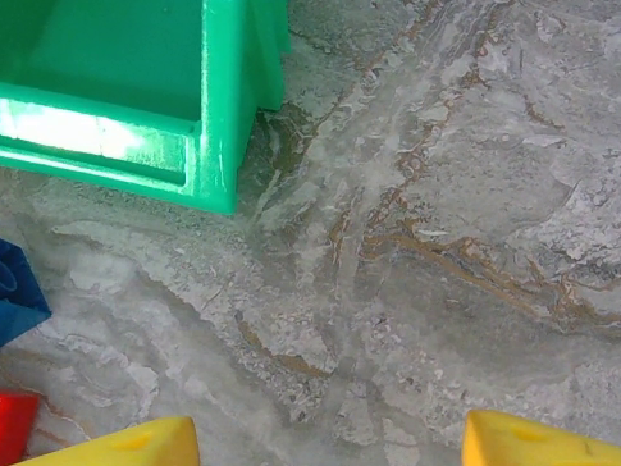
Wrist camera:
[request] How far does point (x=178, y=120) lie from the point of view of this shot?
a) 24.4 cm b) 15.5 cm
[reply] b) 15.5 cm
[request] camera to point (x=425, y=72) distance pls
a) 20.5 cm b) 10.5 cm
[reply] a) 20.5 cm
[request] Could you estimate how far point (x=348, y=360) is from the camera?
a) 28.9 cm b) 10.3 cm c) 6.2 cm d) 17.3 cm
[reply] d) 17.3 cm
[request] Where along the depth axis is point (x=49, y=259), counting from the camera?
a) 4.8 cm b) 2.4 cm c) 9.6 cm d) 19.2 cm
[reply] d) 19.2 cm
